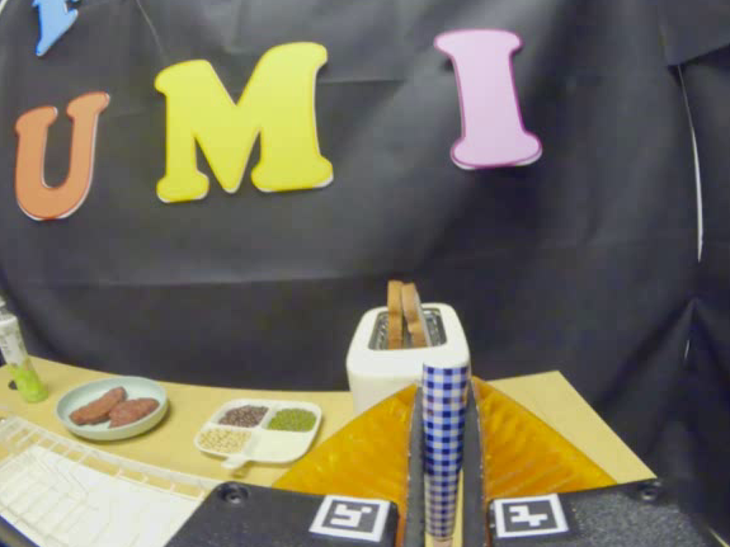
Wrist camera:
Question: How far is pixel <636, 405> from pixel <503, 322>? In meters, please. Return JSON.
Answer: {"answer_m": 0.387}

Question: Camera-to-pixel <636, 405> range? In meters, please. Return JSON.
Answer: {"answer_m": 0.676}

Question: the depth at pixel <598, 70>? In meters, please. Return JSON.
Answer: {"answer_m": 0.580}

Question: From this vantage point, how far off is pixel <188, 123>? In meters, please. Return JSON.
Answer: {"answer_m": 0.657}

